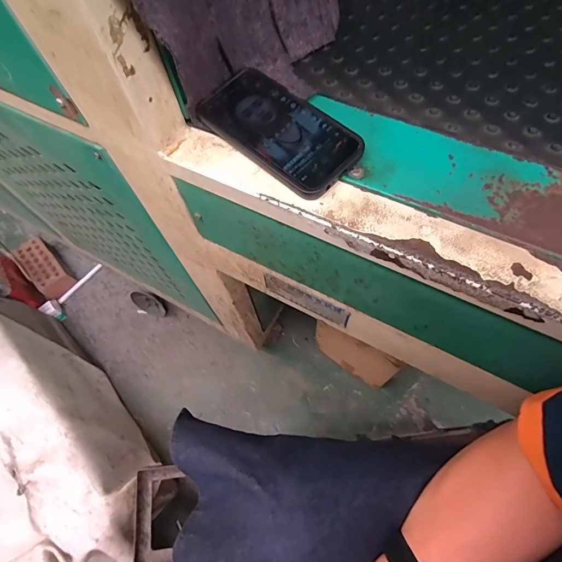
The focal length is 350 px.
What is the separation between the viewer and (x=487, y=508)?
0.28m

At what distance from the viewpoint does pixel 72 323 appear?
1260mm

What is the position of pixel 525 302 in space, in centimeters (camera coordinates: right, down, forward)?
(18.7, 1.6, 26.8)

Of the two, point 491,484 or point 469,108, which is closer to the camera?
point 491,484

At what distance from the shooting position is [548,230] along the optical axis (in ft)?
0.94

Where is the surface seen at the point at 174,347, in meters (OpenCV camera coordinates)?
(-0.367, 0.230, 1.209)

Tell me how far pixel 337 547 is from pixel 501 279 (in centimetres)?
25.9

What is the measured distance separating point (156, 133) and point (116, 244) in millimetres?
552

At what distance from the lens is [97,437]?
85.0 centimetres

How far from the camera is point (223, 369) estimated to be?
116.0cm

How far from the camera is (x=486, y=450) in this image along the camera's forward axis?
30.0 centimetres

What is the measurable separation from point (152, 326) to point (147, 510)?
0.61m

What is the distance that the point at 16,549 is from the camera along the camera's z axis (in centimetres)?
74.1

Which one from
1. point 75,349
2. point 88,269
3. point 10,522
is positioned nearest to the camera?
point 10,522

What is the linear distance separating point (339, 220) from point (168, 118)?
197mm

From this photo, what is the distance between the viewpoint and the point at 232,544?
0.969ft

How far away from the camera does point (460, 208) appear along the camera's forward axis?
1.000 feet

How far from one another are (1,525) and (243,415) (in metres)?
0.60

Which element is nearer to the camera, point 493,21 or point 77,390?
point 493,21

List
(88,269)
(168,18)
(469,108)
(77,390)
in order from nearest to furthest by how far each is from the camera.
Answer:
(168,18), (469,108), (77,390), (88,269)

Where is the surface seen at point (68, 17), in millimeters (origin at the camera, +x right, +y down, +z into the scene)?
(-153, -190, 253)

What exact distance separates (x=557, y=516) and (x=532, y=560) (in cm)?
3.8

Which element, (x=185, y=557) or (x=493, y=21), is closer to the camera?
(x=185, y=557)
